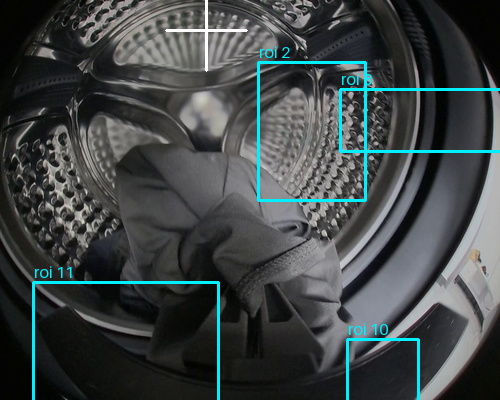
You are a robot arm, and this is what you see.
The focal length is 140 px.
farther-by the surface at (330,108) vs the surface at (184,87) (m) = 0.07
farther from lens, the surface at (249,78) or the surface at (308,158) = surface at (308,158)
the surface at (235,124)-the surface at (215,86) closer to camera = surface at (215,86)
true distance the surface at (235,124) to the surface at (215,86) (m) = 0.07
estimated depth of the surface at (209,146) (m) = 0.20
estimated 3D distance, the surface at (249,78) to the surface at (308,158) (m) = 0.21
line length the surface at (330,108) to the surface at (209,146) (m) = 0.25
